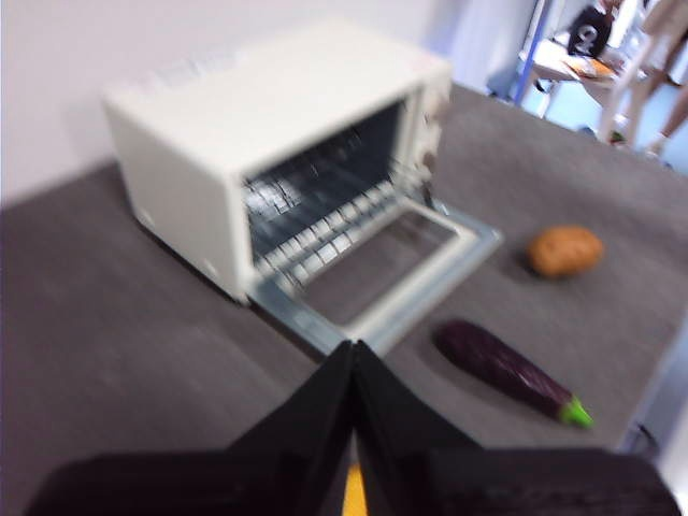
1. Is the eggplant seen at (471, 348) left or right of the robot hand?
Right
2. Along the gripper's forward direction, how far do the fingertips have left to the eggplant (millimeters)?
345 mm
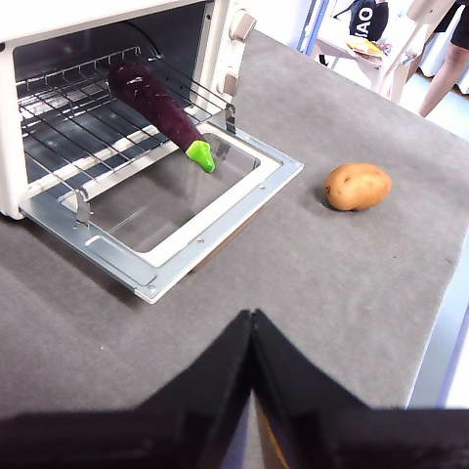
3. Is the eggplant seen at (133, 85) left or right of the robot hand?
Left
4. Along the gripper's forward direction, how far do the fingertips have left to the eggplant (millimeters)?
389 mm
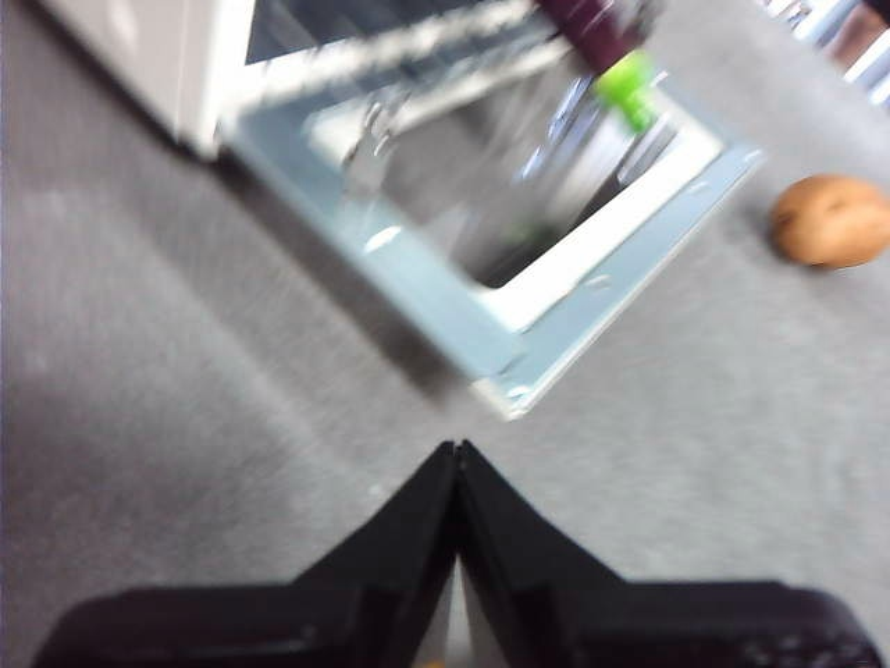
5. Is the potato left or right of the robot hand?
Right
6. Along the gripper's forward direction, how far do the fingertips have left to the potato (millimeters)?
302 mm
